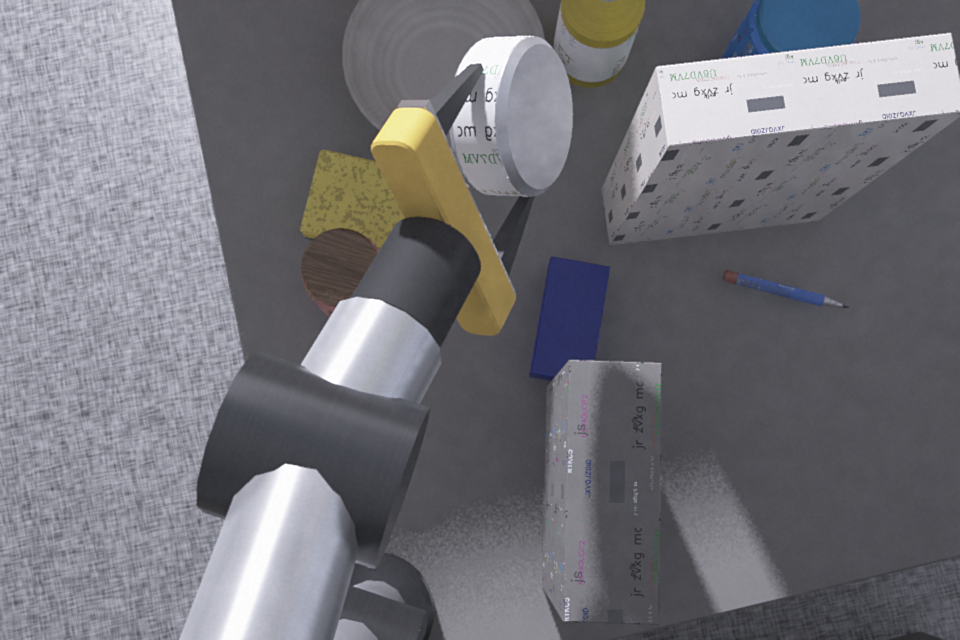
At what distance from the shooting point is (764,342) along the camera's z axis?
3.085 feet

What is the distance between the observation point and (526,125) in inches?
22.83

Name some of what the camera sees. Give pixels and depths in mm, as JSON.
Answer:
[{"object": "box", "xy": [569, 315], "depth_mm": 908}, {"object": "pen", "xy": [780, 289], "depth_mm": 937}]

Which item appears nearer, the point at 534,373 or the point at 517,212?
the point at 517,212

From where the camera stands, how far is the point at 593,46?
0.879 meters

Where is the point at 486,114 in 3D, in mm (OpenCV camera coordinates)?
(3, -105, 563)

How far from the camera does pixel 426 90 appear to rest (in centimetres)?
96.6

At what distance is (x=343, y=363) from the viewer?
47.4 centimetres

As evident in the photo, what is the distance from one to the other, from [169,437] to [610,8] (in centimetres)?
104.9

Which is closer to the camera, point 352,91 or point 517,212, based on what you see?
point 517,212

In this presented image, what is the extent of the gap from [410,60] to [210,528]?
0.899 metres

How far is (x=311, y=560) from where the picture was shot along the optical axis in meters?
0.421

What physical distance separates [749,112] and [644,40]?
0.334 metres

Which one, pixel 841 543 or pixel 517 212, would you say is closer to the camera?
pixel 517 212

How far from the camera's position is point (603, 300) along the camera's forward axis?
91.0cm

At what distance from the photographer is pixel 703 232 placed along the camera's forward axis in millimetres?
944

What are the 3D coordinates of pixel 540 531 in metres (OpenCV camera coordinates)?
(0.050, 0.176, 0.917)

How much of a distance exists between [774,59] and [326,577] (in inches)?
16.91
